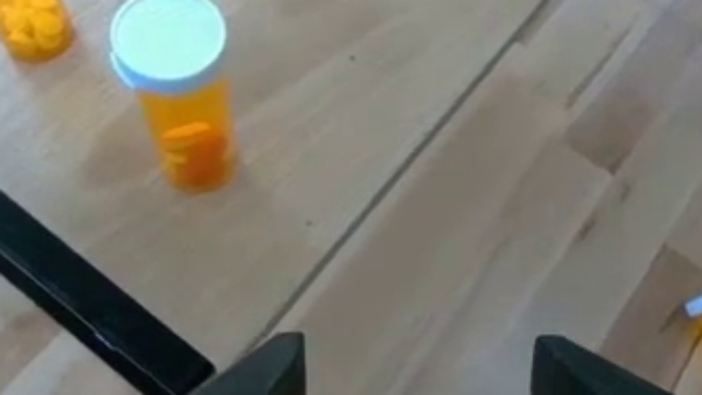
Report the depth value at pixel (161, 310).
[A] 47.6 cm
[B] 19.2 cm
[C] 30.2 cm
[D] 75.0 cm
B
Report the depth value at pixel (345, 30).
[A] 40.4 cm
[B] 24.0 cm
B
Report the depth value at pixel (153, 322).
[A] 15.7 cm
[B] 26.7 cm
A
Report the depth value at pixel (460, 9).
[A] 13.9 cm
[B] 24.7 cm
B
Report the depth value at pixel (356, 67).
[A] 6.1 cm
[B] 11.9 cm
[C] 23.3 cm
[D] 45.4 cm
C
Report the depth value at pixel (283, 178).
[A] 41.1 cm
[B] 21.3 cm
B
